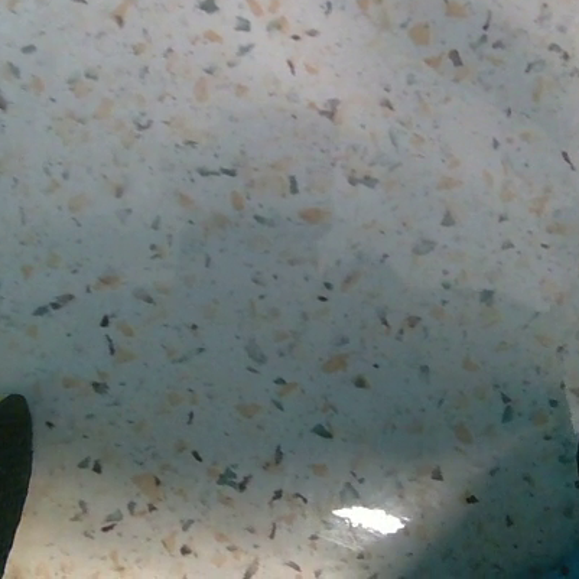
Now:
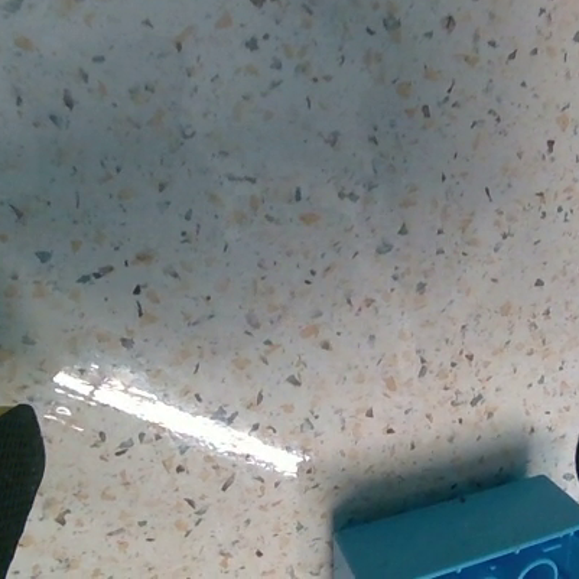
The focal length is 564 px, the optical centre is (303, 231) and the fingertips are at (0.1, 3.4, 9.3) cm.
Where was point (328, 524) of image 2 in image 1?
out of view
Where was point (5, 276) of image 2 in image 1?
out of view
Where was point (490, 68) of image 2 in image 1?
out of view
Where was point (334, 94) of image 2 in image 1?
[324, 52]
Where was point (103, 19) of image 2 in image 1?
[28, 2]
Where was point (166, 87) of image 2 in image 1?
[111, 71]
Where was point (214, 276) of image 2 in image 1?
[198, 298]
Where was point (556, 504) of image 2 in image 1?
out of view
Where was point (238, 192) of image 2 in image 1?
[215, 189]
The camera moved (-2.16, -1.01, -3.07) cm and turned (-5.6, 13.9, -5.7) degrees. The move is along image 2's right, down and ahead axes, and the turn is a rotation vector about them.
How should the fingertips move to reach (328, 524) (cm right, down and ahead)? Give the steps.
Same point in image 1: out of view, so can't triangulate
Depth ≈ 14.2 cm
Right of the camera = (x − centre x) × depth / focal length = (328 − 303) × 14.2 / 564 = 0.6 cm
Down from the camera = (y − centre y) × depth / focal length = (524 − 231) × 14.2 / 564 = 7.4 cm
From the fingertips = (right, down, depth) − fingertips = (0.6, 7.4, 14.2) − (0.1, 3.4, 9.3) = (0.5, 4.0, 4.9) cm
Between the fingers? no
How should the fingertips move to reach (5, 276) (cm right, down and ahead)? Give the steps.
Same point in image 1: out of view, so can't triangulate
Depth ≈ 10.5 cm
Right of the camera = (x − centre x) × depth / focal length = (5 − 303) × 10.5 / 564 = -5.5 cm
Down from the camera = (y − centre y) × depth / focal length = (276 − 231) × 10.5 / 564 = 0.8 cm
From the fingertips = (right, down, depth) − fingertips = (-5.5, 0.8, 10.5) − (0.1, 3.4, 9.3) = (-5.6, -2.6, 1.2) cm
Between the fingers? no
